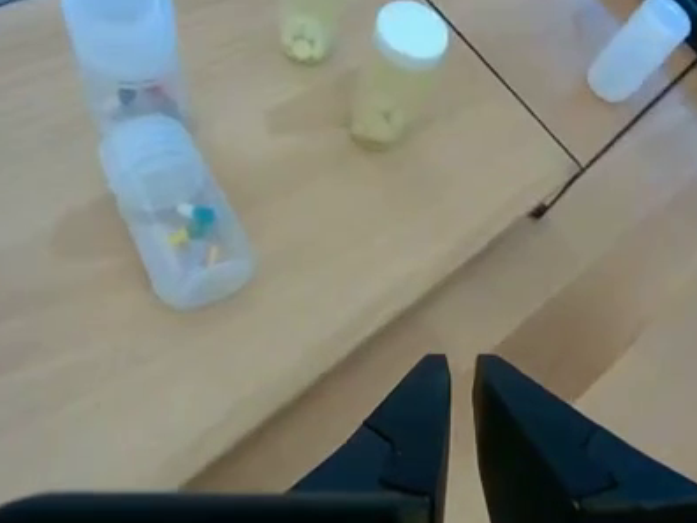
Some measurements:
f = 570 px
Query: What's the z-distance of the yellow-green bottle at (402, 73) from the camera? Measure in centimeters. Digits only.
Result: 21.2
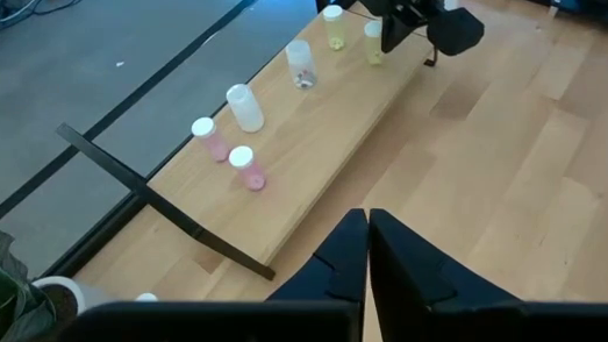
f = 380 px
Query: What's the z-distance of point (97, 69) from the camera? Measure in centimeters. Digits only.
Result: 216.2
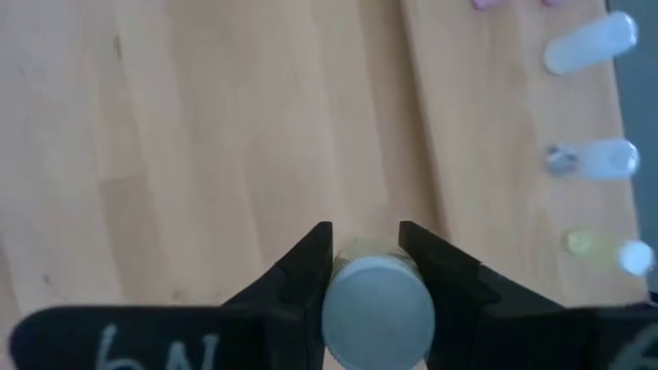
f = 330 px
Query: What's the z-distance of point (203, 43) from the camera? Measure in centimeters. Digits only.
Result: 32.7
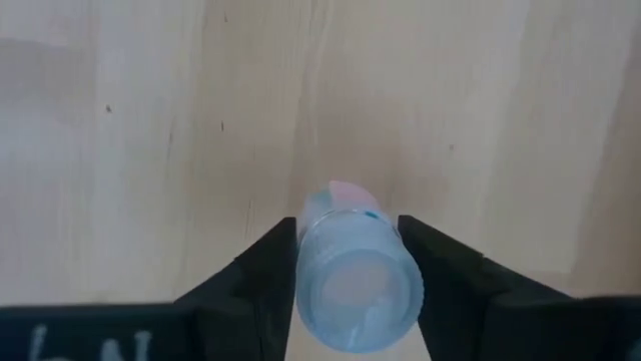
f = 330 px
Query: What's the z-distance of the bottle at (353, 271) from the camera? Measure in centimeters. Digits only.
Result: 7.6
